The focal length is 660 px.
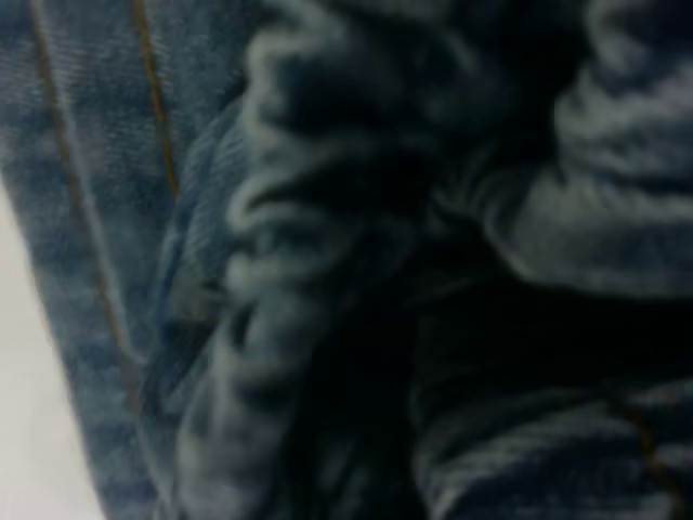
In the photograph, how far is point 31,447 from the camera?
19.6 centimetres

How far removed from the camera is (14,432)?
0.195m

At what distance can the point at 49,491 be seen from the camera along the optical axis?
20.0 cm

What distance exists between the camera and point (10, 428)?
7.66 inches
